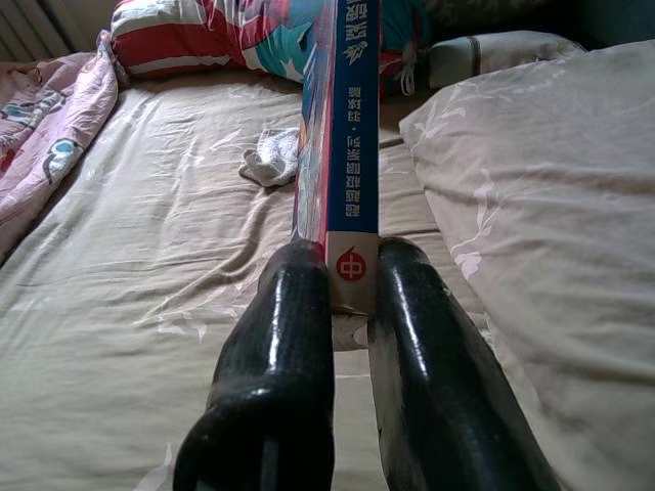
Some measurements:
### Which of the spot at (603, 285) or the spot at (395, 298) is the shorter distance from the camera?
spot at (395, 298)

### From this vantage point, how far off is the spot at (529, 369)? Use m. Leave out the unit.
0.305

### Could you estimate how far the spot at (224, 176) is from the camera? Use m. Leave out the unit.
0.714

### Checking: how far is the spot at (100, 267) from my camera right now? Use m. Leave out the unit.
0.590

### Give me the range from the camera to the spot at (546, 298). Use m. Leave out the unit.
0.310

### Depth of the spot at (321, 277) from the viewer? Use m. Leave out the unit.
0.076

